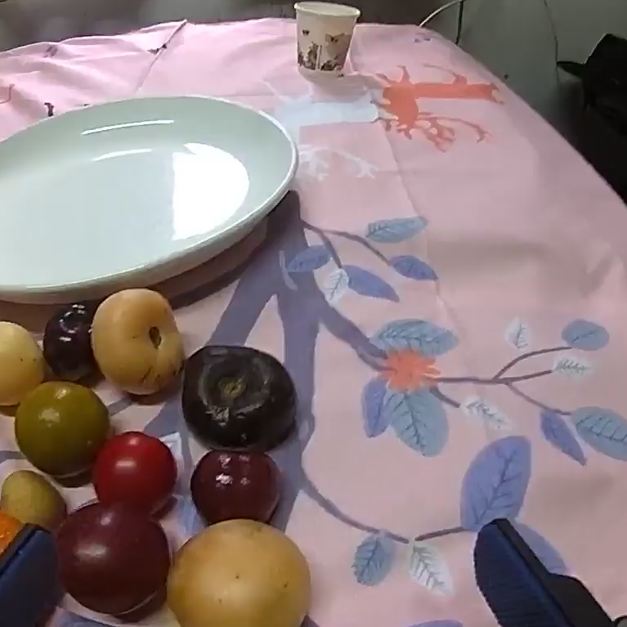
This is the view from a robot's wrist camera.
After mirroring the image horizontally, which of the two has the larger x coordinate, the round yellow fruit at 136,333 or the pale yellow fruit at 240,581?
The round yellow fruit.
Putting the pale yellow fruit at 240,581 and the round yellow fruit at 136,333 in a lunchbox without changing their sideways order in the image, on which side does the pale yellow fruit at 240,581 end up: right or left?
Right.
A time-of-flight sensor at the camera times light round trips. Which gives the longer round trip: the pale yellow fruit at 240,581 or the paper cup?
The paper cup.
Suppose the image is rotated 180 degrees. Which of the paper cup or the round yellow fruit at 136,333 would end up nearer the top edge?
The round yellow fruit.
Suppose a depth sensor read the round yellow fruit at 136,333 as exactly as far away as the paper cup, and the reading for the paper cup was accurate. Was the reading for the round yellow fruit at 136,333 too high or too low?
Too high.
